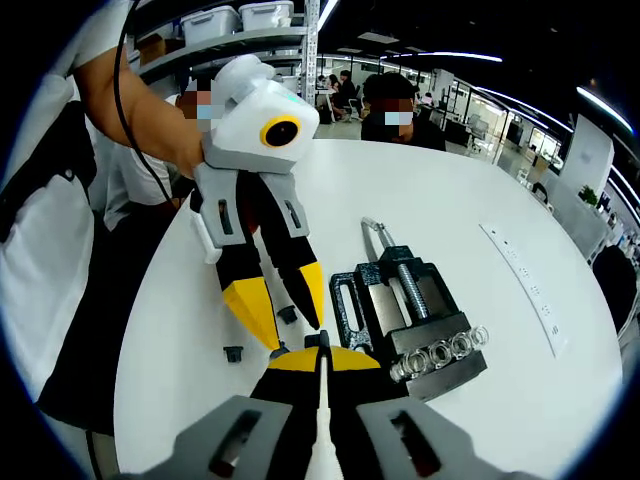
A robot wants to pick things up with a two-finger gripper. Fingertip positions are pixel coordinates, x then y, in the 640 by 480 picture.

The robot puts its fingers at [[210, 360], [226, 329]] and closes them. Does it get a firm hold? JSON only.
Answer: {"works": false, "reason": "misses"}

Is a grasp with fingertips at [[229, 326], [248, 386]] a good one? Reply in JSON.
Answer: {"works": true}

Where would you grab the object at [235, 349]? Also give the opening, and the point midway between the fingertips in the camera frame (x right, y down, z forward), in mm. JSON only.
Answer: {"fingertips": [[223, 370], [250, 340]], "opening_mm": 41, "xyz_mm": [-78, 98, 161]}

